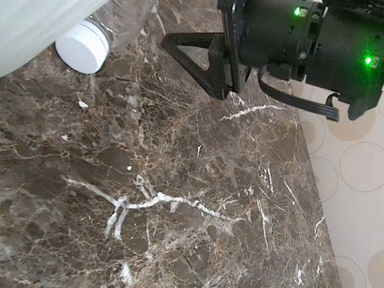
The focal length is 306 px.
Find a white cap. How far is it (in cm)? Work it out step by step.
Location: (82, 48)
Edges: (66, 63), (104, 34)
Span in pixels = sqrt((104 - 66)^2 + (63 - 34)^2) = 48 px
True span: about 3.5 cm
Distance from the camera = focal length * true span / span in pixels = 306 * 3.5 / 48 = 22.3 cm
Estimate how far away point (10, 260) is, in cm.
16.6
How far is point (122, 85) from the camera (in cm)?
26.7
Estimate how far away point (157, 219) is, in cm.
26.1
